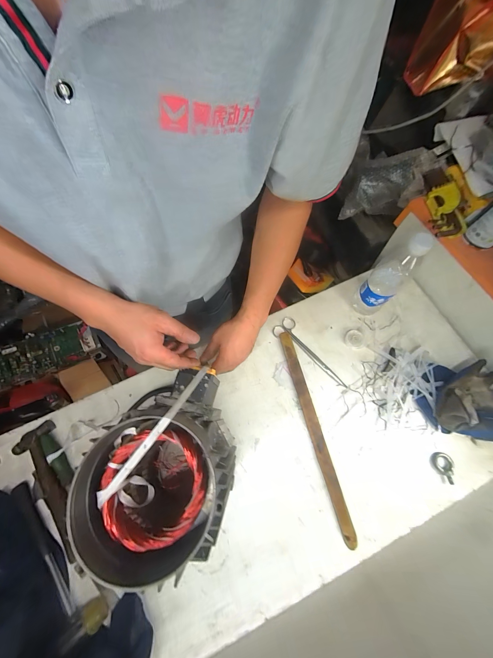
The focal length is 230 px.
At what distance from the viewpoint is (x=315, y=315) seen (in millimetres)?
548

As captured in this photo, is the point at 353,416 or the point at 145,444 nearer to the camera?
the point at 145,444

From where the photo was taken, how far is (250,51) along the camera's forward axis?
0.551ft

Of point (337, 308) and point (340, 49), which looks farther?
point (337, 308)

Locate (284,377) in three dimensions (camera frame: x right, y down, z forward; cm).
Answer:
(8.2, 10.3, 50.0)

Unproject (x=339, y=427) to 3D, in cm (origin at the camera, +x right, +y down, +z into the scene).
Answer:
(18.6, 19.8, 46.9)

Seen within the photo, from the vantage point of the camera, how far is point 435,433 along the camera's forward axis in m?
0.454

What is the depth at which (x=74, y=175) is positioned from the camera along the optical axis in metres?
0.192

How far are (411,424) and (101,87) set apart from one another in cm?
63.0

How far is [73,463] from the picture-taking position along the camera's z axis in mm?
457

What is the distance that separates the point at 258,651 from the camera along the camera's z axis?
43.1 cm

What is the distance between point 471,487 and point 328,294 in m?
0.446

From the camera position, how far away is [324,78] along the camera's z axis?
0.632ft

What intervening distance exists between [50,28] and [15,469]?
0.640 m

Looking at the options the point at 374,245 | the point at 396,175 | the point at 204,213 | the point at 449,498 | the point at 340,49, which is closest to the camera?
the point at 340,49

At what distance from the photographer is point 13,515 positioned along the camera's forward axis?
0.409m

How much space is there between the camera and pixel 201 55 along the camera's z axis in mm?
158

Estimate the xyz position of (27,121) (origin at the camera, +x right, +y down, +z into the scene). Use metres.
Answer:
(-0.151, -0.143, 0.161)

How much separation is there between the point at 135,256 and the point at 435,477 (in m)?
0.624

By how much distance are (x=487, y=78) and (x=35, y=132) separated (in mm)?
832

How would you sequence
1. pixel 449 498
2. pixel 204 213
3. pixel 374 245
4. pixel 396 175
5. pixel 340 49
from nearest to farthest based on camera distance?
pixel 340 49, pixel 204 213, pixel 449 498, pixel 396 175, pixel 374 245

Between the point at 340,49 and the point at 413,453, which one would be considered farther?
the point at 413,453

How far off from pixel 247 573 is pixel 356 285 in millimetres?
612
